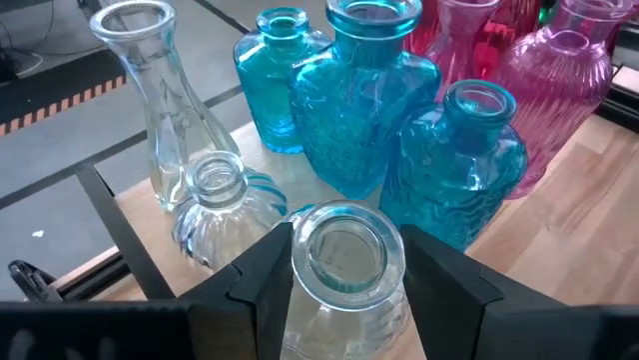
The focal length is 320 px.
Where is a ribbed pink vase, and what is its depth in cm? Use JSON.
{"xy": [553, 70], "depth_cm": 17.5}
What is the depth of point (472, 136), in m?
0.137
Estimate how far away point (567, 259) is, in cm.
36.4
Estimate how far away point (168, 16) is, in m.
0.142
